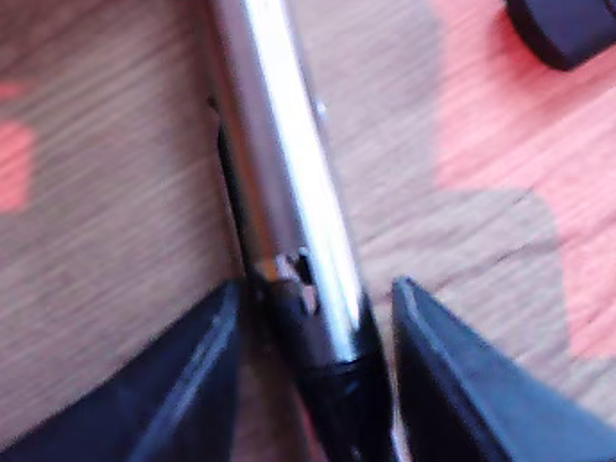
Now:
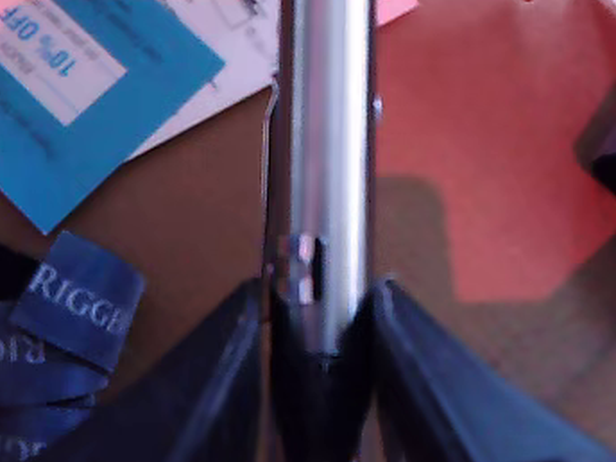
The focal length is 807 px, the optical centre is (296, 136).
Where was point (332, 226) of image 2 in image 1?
moved
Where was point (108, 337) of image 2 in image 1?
out of view
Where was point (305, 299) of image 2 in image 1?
moved
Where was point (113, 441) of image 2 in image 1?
on the gripper
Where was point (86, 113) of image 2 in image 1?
out of view
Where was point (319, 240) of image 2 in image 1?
moved
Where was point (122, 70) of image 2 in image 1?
out of view
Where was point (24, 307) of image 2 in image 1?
out of view
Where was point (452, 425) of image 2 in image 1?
on the gripper
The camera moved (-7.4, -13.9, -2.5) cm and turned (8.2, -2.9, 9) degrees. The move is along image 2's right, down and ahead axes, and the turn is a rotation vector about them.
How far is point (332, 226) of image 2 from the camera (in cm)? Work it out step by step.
Match in image 1: it moved, so can't triangulate
Estimated depth ~ 12.4 cm
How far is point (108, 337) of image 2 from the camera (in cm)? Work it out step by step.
Match in image 1: out of view, so can't triangulate
Estimated depth ~ 16.9 cm
